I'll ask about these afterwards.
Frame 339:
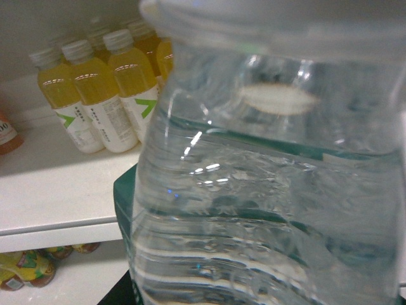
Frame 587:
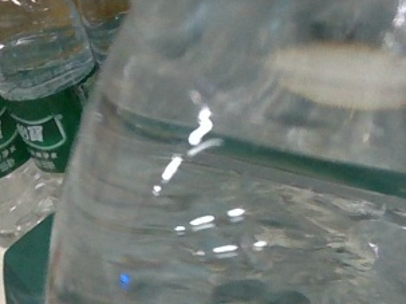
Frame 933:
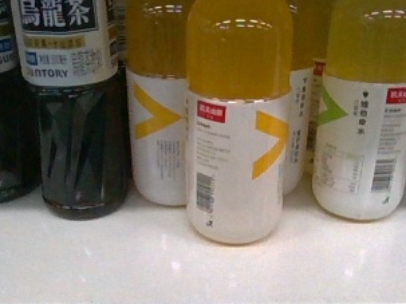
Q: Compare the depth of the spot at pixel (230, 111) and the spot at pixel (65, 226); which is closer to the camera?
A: The spot at pixel (230, 111)
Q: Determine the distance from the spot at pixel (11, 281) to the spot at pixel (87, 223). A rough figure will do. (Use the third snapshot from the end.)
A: 46 cm
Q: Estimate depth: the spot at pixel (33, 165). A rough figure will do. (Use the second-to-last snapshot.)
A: 37 cm
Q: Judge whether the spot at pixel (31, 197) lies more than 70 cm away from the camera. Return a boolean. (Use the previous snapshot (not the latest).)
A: False
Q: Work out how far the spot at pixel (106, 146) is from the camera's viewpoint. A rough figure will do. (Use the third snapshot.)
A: 37 cm
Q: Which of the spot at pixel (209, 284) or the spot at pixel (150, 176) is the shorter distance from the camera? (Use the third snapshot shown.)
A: The spot at pixel (209, 284)
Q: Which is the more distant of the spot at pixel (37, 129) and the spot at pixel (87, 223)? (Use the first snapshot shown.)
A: The spot at pixel (37, 129)
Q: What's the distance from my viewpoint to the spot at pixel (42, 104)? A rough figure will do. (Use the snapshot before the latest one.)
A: 32 cm
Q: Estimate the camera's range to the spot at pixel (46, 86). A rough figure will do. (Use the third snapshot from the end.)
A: 40 cm
